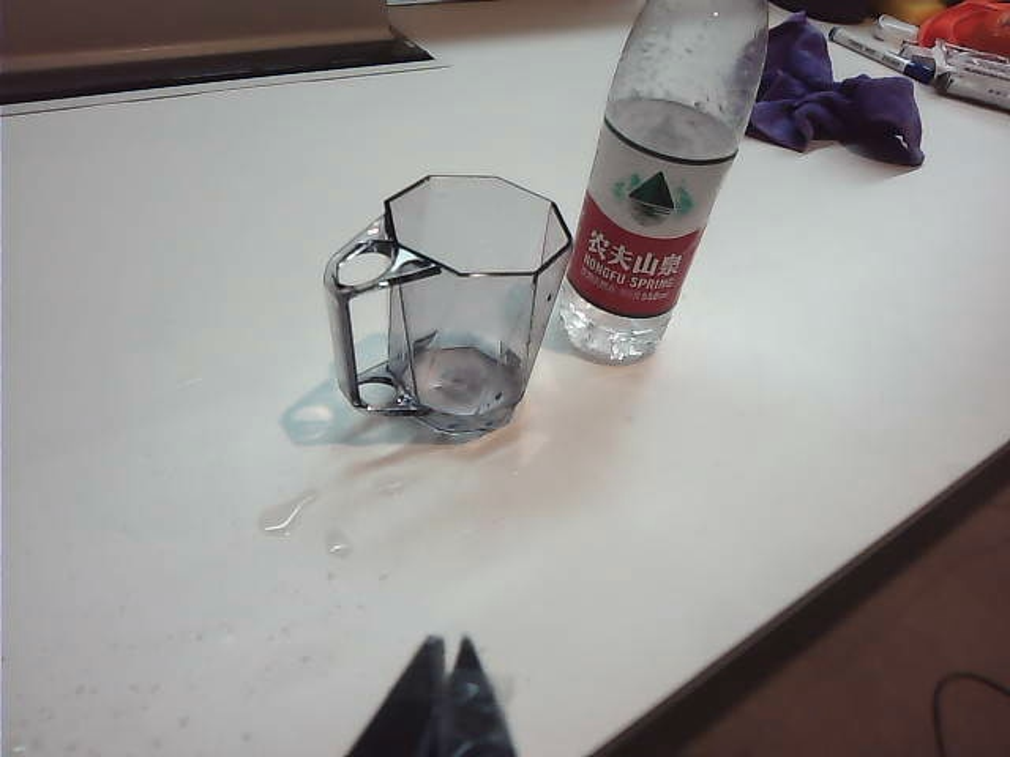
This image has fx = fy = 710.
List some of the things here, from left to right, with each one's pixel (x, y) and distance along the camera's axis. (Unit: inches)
clear plastic mug: [472, 268], 13.5 in
plastic water bottle: [684, 87], 12.0 in
dark purple cloth: [799, 101], 26.4 in
marker pen: [917, 71], 33.0 in
marker pen: [990, 90], 31.6 in

